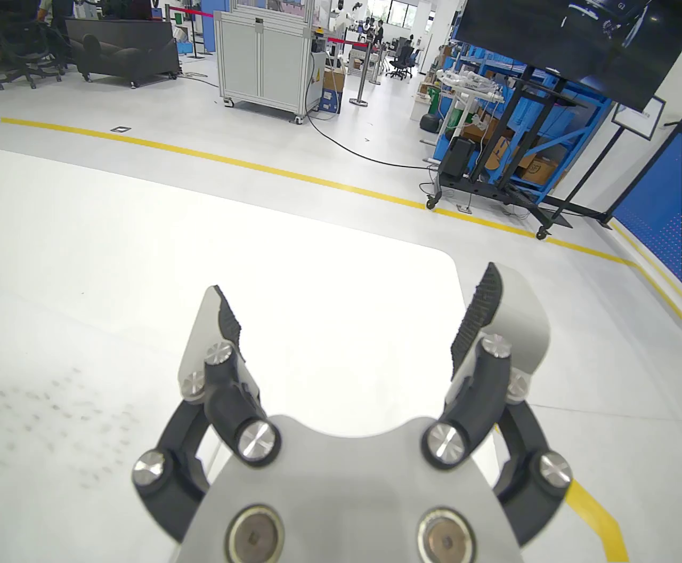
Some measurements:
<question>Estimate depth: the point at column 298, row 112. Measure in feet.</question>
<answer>The camera is 9 feet from the point at column 298, row 112.</answer>
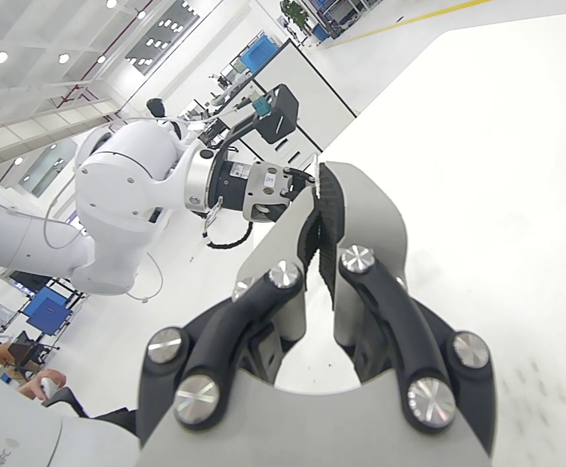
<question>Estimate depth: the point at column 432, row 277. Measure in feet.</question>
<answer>The camera is 1 foot from the point at column 432, row 277.</answer>
